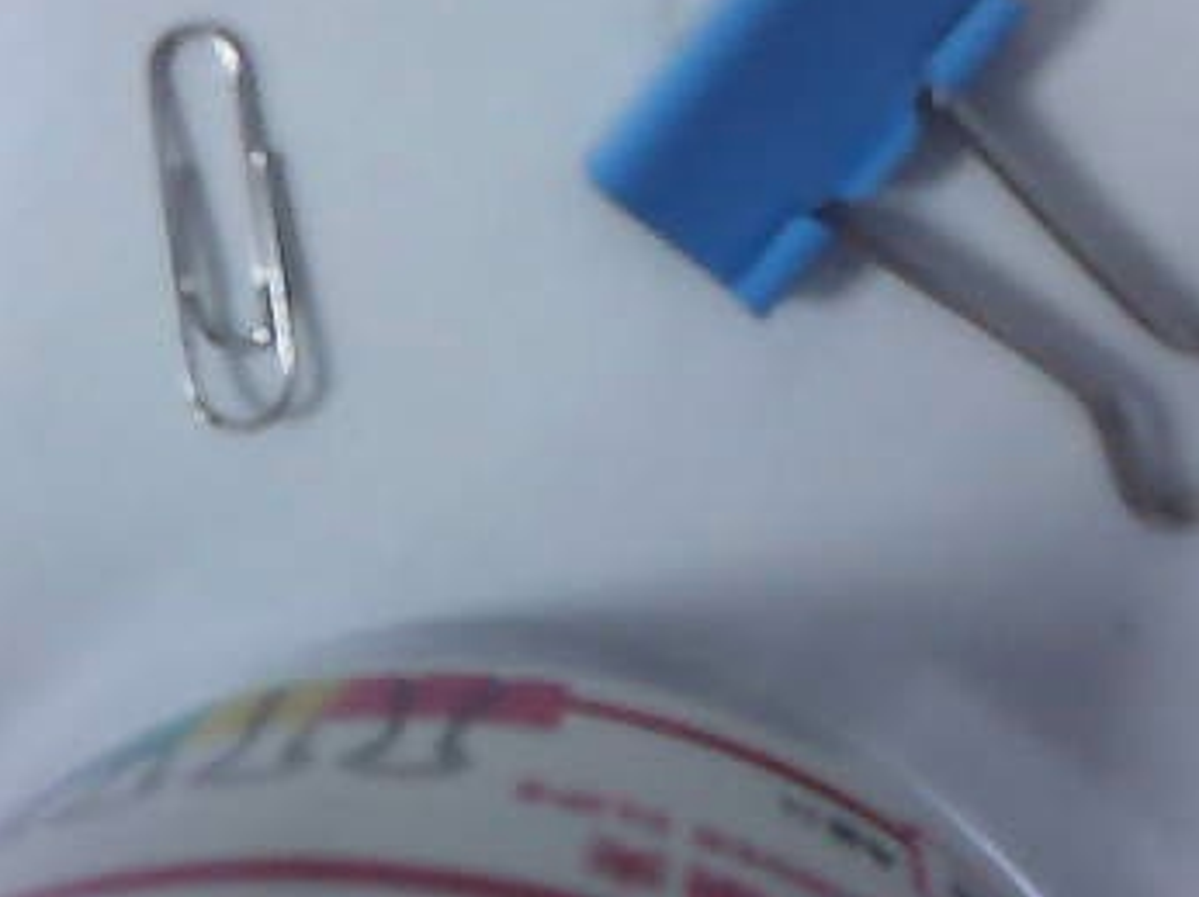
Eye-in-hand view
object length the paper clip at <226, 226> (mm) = 28
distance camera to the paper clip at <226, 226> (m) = 0.11
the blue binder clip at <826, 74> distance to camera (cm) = 10
